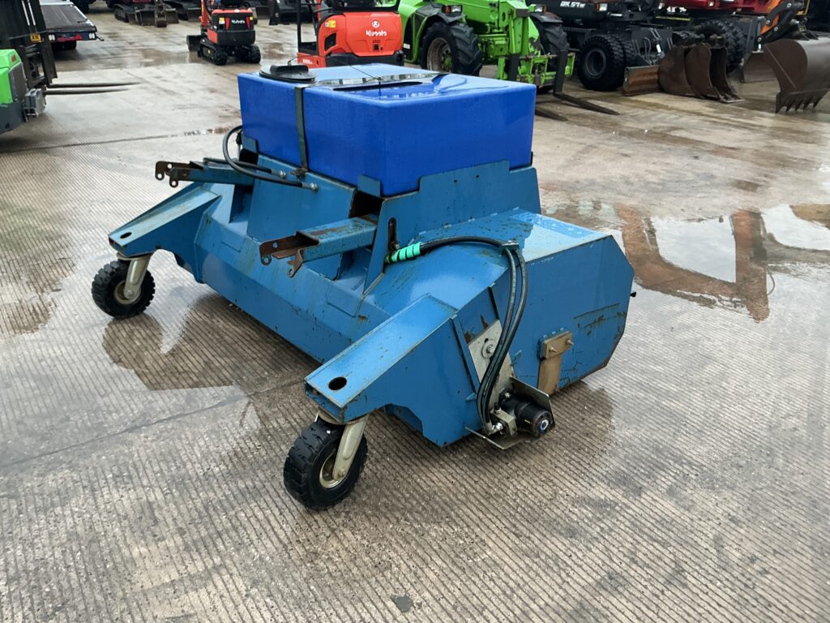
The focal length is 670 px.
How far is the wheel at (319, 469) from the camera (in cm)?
220.0
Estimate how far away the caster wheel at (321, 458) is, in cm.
220.0
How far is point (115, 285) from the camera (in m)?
3.408
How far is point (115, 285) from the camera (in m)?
3.408
